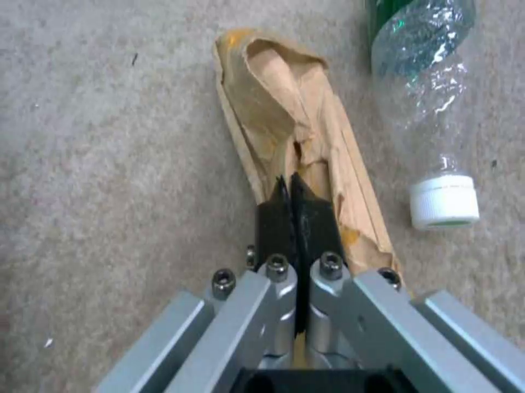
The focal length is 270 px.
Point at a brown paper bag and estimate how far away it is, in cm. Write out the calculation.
Pixel: (289, 124)
Opposite edges: (246, 175), (354, 137)
Apparent size = √((354 − 246)² + (175 − 137)²) = 114 px
Real size ≈ 6.3 cm
Depth = focal length × real size / apparent size = 270 × 6.3 / 114 = 14.9 cm
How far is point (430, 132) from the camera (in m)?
0.155
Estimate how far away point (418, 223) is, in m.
0.155
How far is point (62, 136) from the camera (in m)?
0.188
